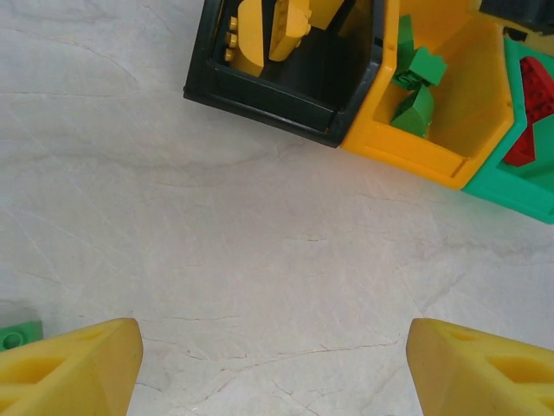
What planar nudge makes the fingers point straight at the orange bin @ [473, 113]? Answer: right by 6.8 inches, then up by 0.8 inches
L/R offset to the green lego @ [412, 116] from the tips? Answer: right by 4.9 inches
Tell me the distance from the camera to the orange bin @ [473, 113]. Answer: approximately 11.4 inches
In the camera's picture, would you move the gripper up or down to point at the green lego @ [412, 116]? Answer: up
